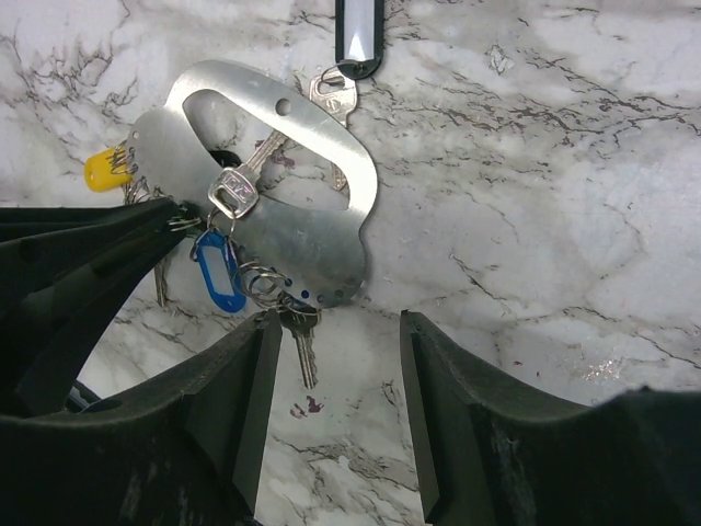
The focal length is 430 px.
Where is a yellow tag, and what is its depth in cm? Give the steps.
Position in the image: (105, 175)
Edge pixels: (96, 154), (112, 188)
Size in pixels = sqrt((112 - 96)^2 + (188 - 154)^2) = 38 px
True size: about 2.3 cm
Distance from the camera = focal length * true size / size in pixels = 430 * 2.3 / 38 = 26.0 cm
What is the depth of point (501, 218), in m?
0.175
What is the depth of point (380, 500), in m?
0.219
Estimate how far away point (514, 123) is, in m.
0.167
